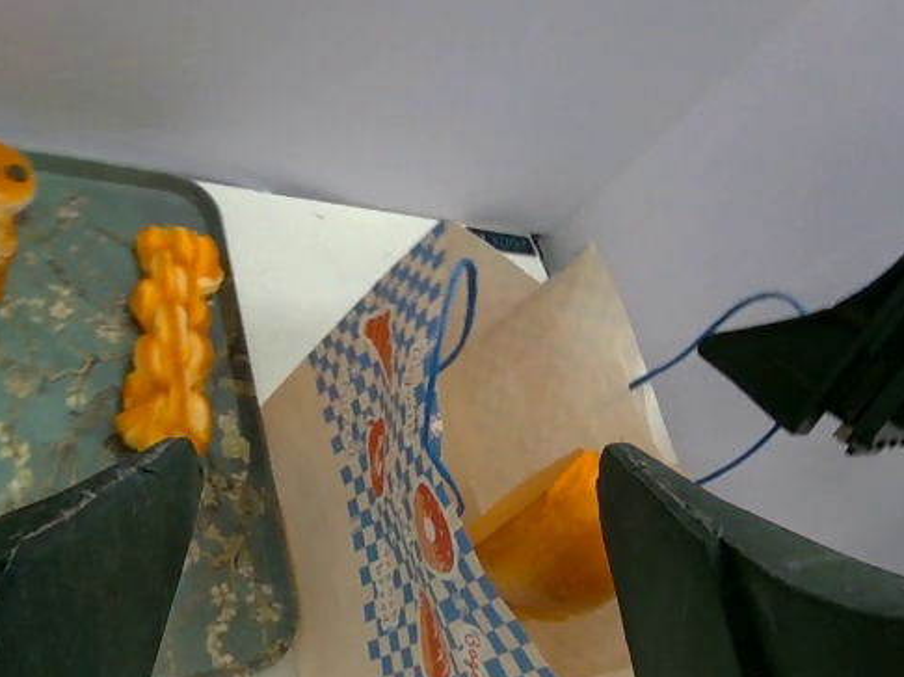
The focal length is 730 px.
Robot, how far forward along the gripper's axis is the bag @ column 408, row 415 from your fingertips?
Answer: 14.5 centimetres
